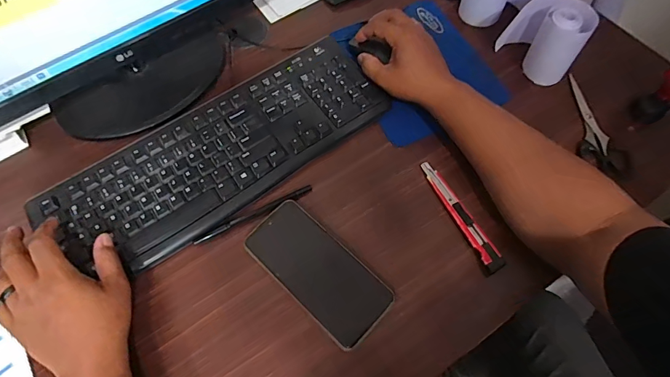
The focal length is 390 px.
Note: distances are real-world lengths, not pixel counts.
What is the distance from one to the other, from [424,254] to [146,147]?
1.175 feet

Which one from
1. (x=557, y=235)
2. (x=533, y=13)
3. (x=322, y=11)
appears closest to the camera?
(x=557, y=235)

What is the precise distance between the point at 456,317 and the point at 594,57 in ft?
1.552

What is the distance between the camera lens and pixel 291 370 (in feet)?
1.282

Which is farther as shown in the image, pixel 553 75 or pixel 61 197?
pixel 553 75

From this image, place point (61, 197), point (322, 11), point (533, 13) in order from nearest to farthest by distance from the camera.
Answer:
point (61, 197) < point (533, 13) < point (322, 11)

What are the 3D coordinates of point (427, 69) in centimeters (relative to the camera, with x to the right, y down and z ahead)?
(10.7, -13.7, 45.3)

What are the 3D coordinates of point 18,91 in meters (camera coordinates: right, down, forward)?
(-0.346, -0.106, 0.420)

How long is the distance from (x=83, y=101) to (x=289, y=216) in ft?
1.108

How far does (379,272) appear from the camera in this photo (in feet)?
1.403

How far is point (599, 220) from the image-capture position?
0.368 metres

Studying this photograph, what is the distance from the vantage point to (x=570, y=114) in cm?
50.9

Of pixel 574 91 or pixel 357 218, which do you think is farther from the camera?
pixel 574 91

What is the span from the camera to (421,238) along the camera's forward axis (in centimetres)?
44.3

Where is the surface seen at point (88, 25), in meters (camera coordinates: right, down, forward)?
(-0.273, -0.181, 0.427)

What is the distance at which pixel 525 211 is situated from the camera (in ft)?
1.365

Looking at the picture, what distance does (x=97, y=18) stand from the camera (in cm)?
42.6

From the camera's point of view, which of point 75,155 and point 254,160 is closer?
point 254,160

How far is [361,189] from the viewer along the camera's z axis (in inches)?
18.82

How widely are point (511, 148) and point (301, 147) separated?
23.7 cm

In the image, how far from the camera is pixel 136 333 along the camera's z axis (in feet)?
1.343

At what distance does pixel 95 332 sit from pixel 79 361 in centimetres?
2.5

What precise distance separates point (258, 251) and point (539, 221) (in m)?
0.299
